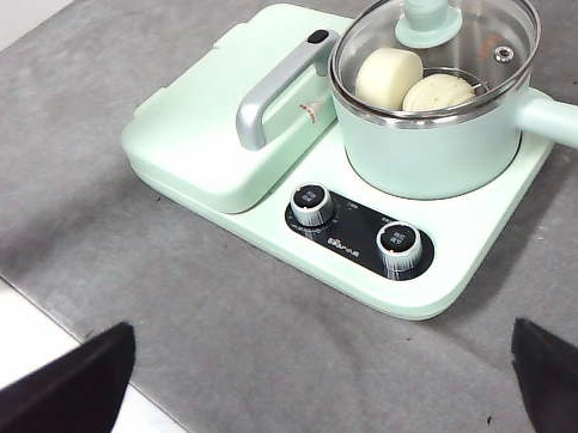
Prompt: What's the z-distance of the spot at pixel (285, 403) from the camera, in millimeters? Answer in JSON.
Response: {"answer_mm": 417}

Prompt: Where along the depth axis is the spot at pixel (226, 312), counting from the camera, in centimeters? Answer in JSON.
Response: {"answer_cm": 48.2}

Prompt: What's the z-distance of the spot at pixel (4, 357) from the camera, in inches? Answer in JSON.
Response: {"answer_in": 20.0}

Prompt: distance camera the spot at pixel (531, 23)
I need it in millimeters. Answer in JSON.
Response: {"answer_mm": 381}

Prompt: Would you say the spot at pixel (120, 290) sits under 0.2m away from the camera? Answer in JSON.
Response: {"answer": false}

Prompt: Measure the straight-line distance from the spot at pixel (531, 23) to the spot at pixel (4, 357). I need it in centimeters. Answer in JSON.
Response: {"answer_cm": 52.4}

